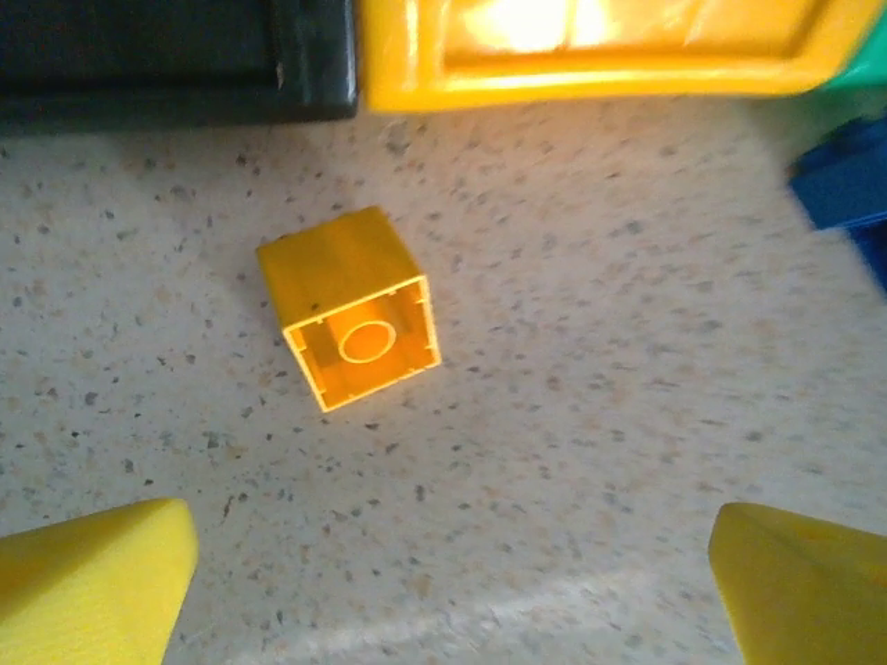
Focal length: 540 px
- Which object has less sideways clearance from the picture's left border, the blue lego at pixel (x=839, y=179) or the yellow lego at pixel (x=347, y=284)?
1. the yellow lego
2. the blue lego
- 1. the yellow lego
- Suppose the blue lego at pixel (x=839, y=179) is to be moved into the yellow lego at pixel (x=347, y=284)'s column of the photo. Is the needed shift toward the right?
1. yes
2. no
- 2. no
